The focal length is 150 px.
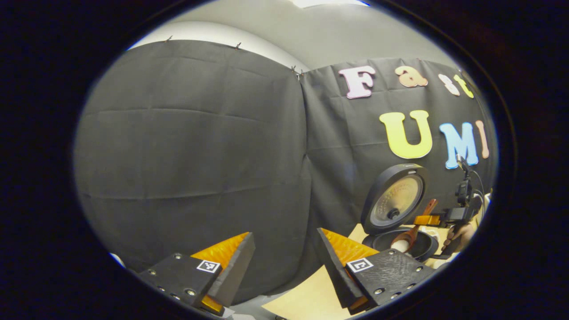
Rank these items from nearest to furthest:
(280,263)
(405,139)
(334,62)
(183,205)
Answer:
1. (183,205)
2. (405,139)
3. (280,263)
4. (334,62)

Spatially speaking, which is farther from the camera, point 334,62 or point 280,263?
point 334,62

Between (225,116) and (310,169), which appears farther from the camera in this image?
(310,169)

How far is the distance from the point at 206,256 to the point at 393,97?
1.130 meters

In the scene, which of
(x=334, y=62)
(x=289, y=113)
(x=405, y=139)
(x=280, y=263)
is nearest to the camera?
(x=405, y=139)

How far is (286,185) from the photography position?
0.835 m

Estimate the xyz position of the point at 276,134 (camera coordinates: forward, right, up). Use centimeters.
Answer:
(85.0, -5.2, 17.8)

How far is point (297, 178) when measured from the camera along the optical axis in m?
0.905

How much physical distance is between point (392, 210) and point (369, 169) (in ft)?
1.515

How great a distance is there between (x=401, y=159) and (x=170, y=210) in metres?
1.186

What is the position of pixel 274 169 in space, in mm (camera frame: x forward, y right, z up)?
(798, -58, -58)

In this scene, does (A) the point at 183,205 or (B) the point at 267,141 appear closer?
(A) the point at 183,205

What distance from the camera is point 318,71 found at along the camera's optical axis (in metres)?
1.039

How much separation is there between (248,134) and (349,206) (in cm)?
81.5

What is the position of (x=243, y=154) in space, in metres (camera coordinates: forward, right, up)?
(0.682, -0.205, 0.032)

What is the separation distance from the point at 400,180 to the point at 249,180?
0.630 m

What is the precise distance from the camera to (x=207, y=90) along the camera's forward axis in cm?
56.7

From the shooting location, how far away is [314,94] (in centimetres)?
105.7

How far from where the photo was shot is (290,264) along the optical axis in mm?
736

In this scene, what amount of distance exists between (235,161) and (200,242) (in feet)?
1.568

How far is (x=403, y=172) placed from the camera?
11.04 inches

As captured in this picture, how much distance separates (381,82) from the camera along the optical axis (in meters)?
0.696

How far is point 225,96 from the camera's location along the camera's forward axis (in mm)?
637
